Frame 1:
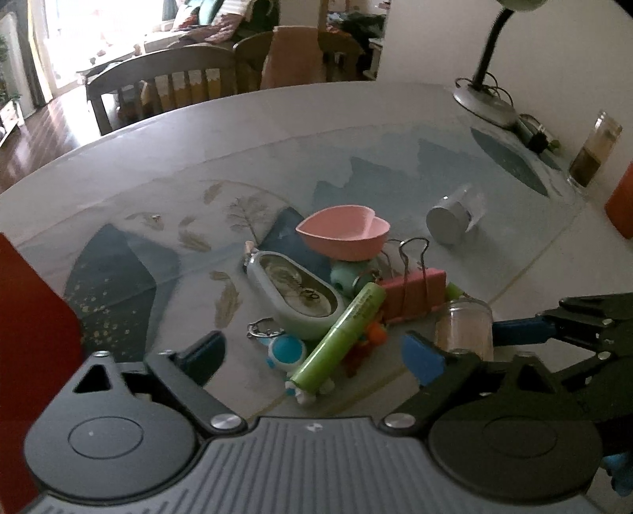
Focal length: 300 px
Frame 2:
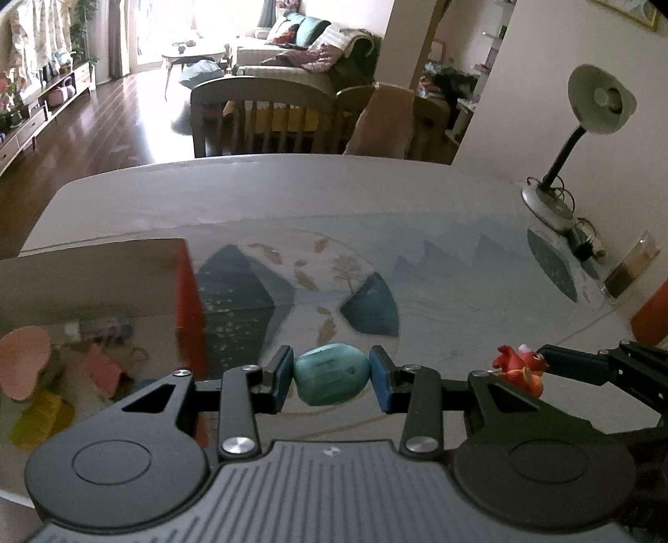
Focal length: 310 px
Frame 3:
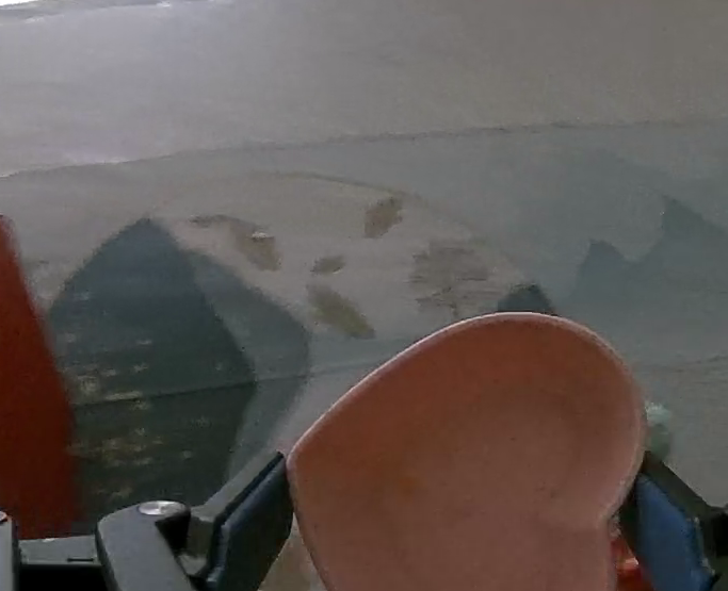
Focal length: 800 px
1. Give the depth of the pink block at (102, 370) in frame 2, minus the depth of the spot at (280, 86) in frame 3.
-24.1 centimeters
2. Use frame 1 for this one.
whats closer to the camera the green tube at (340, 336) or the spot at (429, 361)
The spot at (429, 361)
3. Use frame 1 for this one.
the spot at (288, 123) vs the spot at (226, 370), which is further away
The spot at (288, 123)
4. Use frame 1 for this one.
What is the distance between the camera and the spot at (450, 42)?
Roughly 69.8 centimeters
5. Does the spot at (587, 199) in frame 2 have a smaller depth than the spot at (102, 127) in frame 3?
No
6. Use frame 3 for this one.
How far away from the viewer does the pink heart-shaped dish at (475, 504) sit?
Roughly 15.1 centimeters
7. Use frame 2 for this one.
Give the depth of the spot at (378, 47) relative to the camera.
Roughly 161.5 centimeters
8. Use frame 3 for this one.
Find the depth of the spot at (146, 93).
Roughly 44.4 centimeters
